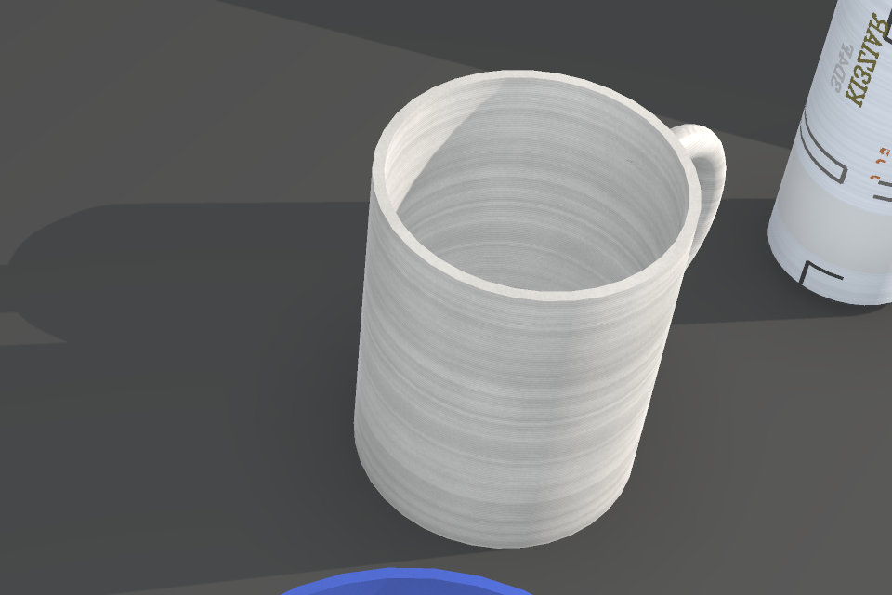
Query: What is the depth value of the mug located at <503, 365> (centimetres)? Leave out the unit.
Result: 43.4
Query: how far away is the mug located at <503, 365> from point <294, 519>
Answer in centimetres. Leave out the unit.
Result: 9.3
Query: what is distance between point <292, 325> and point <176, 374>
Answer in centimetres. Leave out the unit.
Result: 3.9
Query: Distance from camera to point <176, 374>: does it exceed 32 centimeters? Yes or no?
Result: Yes.
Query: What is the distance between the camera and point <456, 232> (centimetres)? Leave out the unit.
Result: 50.8
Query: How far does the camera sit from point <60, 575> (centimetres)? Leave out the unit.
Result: 47.4
